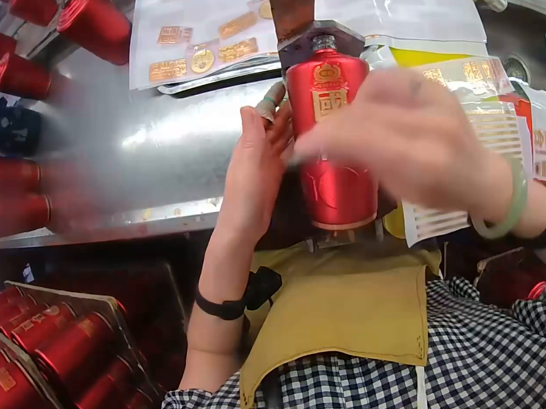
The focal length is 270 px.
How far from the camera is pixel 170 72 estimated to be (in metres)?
0.363

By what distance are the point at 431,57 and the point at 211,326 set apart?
19.12 inches

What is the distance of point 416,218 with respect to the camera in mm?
328

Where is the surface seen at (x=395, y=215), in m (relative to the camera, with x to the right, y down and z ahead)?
(0.166, 0.017, 0.338)

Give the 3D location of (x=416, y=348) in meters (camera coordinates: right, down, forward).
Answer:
(0.108, 0.121, 0.171)

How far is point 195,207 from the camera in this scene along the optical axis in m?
0.381

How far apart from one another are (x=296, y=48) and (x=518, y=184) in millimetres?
256

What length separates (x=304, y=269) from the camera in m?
0.360

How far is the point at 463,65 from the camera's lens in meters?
0.300

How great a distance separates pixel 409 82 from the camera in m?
0.129

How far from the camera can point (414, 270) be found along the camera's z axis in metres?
0.275

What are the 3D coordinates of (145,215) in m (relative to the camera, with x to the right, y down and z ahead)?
(-0.207, 0.020, 0.398)

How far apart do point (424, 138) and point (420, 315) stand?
16.9 centimetres

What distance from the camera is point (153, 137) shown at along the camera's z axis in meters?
0.389

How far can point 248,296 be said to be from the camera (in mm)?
328
